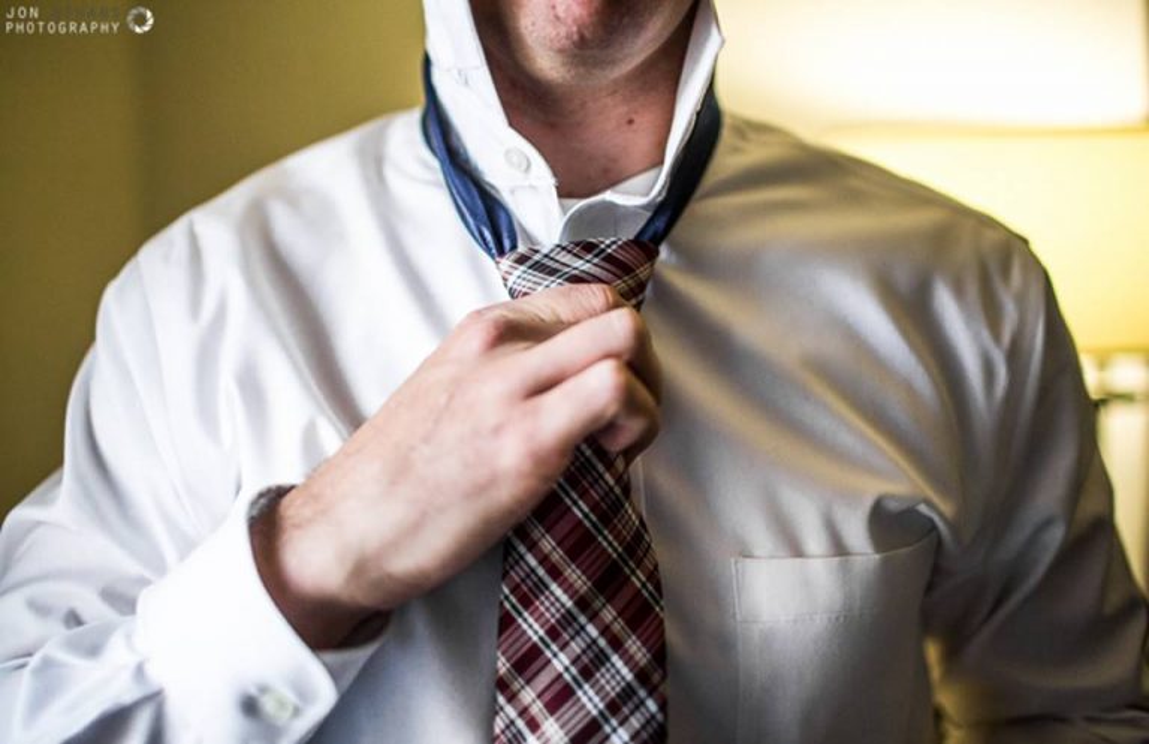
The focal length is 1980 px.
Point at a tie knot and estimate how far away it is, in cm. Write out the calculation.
Pixel: (582, 267)
Edges: (498, 270), (653, 264)
Span in pixels = √((653 - 498)² + (270 - 264)²) = 155 px
Actual span ≈ 5.2 cm
Distance from the camera = focal length · actual span / span in pixels = 1980 · 5.2 / 155 = 66.4 cm
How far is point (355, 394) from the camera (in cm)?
71.4
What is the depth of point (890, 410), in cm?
74.7
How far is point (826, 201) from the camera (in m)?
0.797
